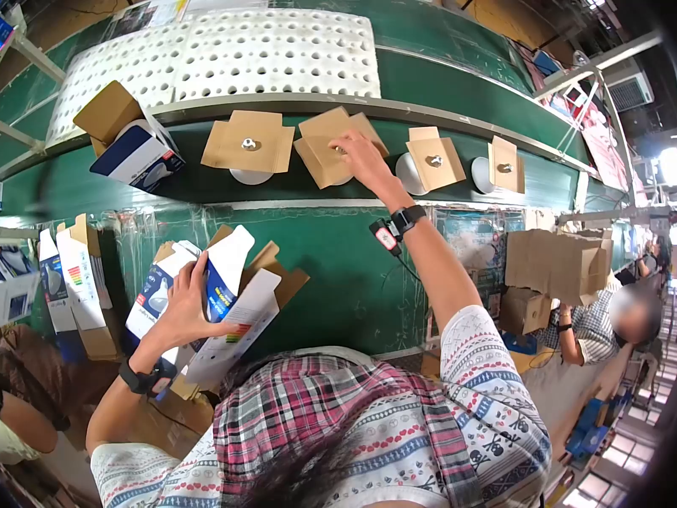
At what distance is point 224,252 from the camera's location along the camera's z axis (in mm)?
358

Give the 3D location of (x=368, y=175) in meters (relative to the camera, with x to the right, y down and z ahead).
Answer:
(0.052, -0.131, 0.422)

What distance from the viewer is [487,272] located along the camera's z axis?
27.93 inches

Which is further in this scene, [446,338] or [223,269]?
[223,269]

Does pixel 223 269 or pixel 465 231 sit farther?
pixel 465 231

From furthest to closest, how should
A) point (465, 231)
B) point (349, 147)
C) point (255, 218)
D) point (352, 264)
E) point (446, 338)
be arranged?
point (465, 231)
point (352, 264)
point (255, 218)
point (349, 147)
point (446, 338)

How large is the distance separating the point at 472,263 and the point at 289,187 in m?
0.551

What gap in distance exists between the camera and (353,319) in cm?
63.0

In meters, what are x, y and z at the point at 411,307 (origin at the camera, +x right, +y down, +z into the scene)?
(0.193, 0.142, 0.662)

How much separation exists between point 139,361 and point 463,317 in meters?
0.423

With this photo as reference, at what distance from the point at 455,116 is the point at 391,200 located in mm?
423

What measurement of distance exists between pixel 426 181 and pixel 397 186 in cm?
14.9

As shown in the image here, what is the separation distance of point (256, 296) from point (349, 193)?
1.199 feet

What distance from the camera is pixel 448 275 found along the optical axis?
13.78 inches

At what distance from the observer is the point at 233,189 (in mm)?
637

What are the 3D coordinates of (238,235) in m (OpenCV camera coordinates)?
(-0.144, -0.027, 0.358)

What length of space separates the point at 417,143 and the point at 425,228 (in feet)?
0.811

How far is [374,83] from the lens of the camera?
1.889 feet

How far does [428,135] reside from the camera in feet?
1.776

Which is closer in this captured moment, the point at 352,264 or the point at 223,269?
the point at 223,269

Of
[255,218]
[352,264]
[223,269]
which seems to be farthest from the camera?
[352,264]

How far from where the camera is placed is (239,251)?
0.347m

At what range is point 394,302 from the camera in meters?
0.650
